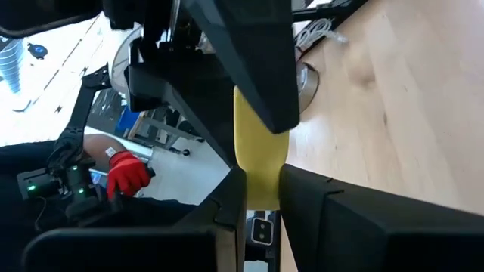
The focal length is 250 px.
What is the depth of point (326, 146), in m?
0.437
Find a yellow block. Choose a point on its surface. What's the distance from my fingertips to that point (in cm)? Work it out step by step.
Where the fingertips would meet: at (264, 176), depth ~ 10.9 cm
Yellow block: at (261, 146), depth ~ 9.4 cm
Ahead = object depth - fingertip depth = 9.4 - 10.9 = -1.5 cm
Right of the fingertips ~ -0.3 cm
Down from the fingertips ~ -1.4 cm
Total distance = sqrt(ahead**2 + right**2 + down**2) = sqrt((-1.5)**2 + (-0.3)**2 + (-1.4)**2) = 2.1 cm
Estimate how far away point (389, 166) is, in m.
0.324
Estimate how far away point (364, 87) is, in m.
0.414
